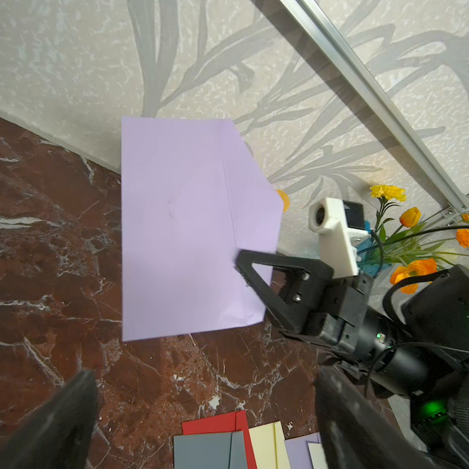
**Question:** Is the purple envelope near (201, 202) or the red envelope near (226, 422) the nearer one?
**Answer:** purple envelope

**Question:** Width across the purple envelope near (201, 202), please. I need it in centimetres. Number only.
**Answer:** 15.2

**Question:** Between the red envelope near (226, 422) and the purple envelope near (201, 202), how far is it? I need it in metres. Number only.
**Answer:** 0.306

